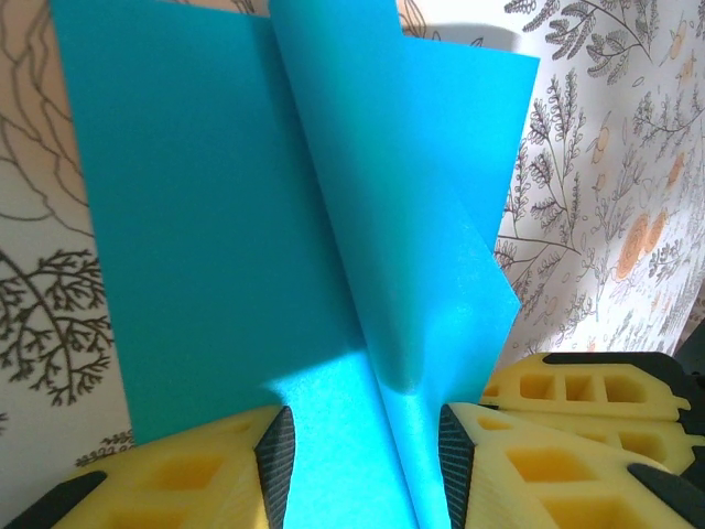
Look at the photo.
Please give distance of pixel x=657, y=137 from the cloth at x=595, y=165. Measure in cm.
I'd say 7.0 cm.
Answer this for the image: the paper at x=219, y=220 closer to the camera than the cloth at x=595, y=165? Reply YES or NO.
YES
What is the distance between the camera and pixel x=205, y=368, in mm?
It's about 76 mm away.
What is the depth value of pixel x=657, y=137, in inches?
I'd estimate 8.1 in.
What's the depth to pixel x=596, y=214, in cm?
The depth is 18.4 cm.
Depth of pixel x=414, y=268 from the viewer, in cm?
8.7 cm, roughly.
